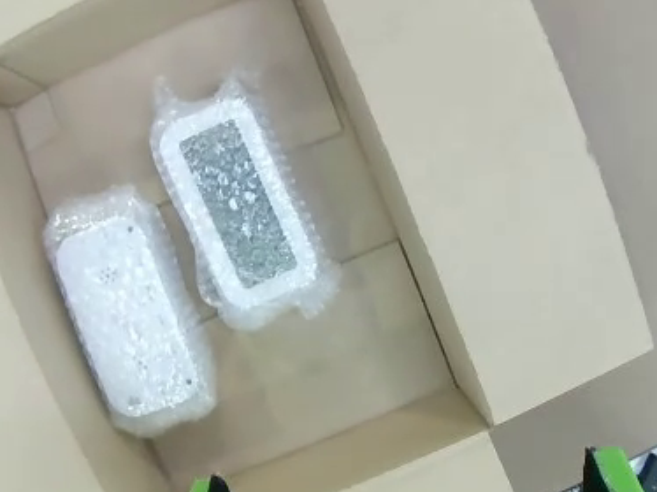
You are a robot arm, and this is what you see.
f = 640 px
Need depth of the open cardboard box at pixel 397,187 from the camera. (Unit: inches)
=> approx. 15.2 inches
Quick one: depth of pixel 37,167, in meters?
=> approx. 0.470 meters
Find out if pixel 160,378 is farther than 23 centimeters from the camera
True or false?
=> true
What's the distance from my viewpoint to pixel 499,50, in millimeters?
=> approx. 367 millimeters
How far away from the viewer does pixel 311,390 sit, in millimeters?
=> approx. 486 millimeters
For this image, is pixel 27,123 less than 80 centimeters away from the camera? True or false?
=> true
